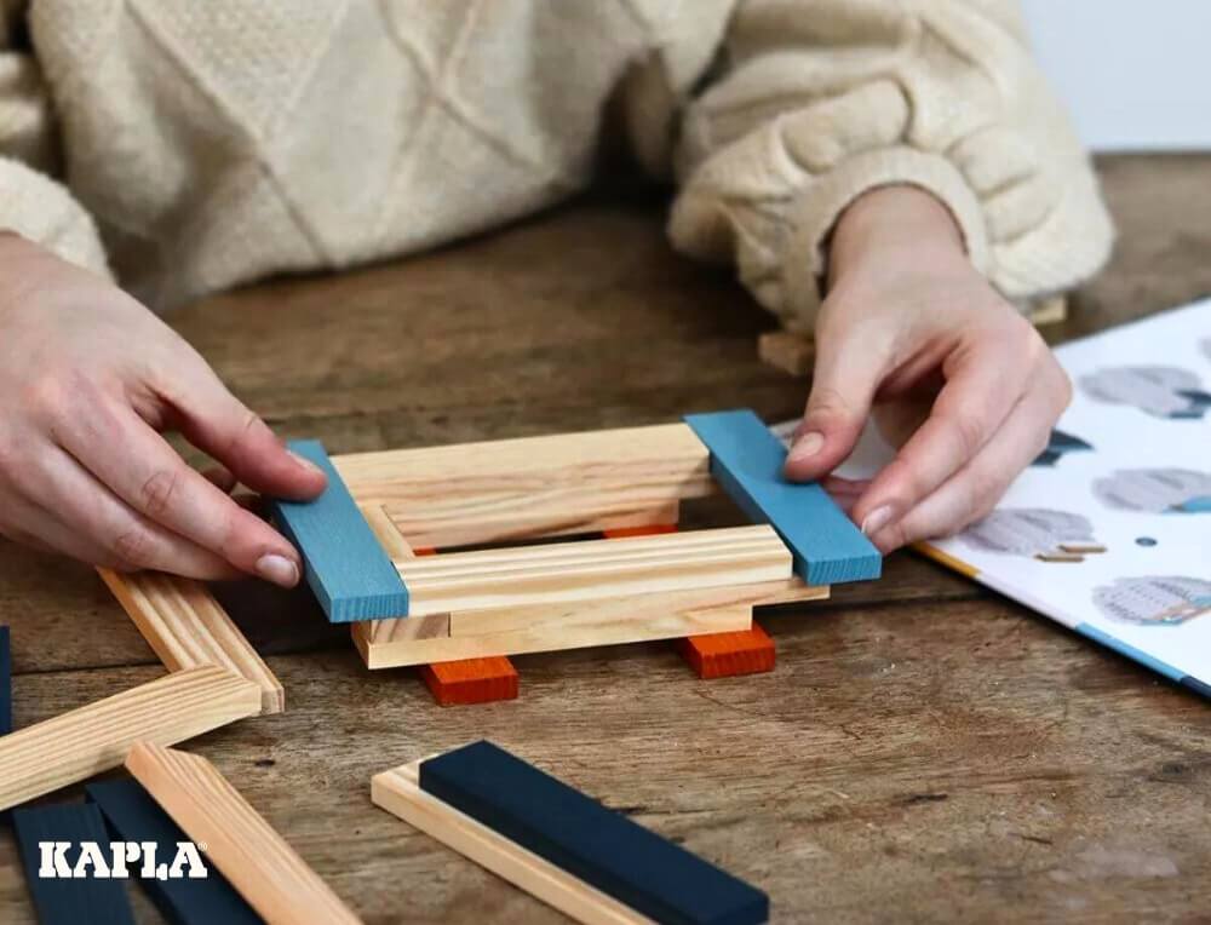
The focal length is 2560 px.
From where the picture was taken, the orange painted plank @ [728, 653] is about 0.71 m away.
In camera coordinates, the blue painted plank @ [785, 499] has a depth of 0.76 m.
Of the surface at [135, 516] and the surface at [343, 268], the one sitting further away is the surface at [343, 268].
The range from the camera to the surface at [241, 219] is 1.01 m.
From the viewpoint of this photo, the surface at [160, 609] is 0.73 m away.
